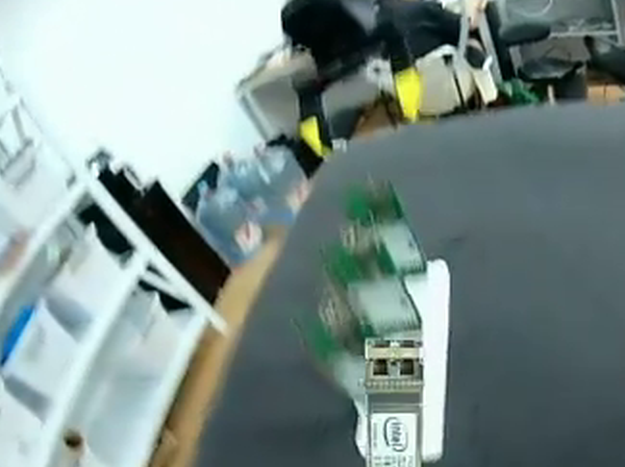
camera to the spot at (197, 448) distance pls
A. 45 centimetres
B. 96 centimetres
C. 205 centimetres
A.
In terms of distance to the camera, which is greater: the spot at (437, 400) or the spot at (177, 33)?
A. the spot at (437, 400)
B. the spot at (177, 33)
B.
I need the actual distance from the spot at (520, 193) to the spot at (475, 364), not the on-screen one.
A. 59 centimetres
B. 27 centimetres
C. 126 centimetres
B.
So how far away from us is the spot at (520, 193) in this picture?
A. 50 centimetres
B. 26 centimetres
A.
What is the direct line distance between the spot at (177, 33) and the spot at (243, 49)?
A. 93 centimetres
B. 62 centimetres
B.
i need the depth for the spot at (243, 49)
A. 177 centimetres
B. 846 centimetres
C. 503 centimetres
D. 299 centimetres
D.
